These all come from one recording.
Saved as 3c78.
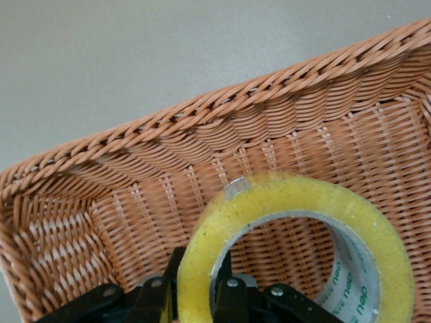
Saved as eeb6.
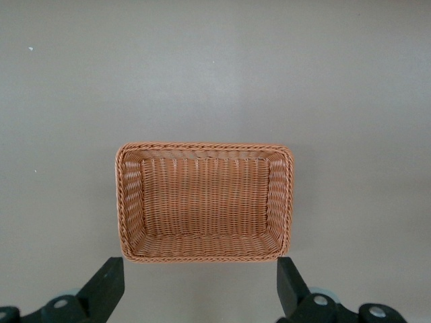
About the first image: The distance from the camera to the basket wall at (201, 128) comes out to 160 mm.
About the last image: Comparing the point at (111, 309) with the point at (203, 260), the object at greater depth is the point at (203, 260).
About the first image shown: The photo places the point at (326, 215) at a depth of 119 mm.
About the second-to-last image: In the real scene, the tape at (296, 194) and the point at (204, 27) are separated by 156 mm, point to point.
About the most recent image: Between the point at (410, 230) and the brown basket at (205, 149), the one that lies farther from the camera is the point at (410, 230).
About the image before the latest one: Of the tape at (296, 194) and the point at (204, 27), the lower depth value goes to the tape at (296, 194).
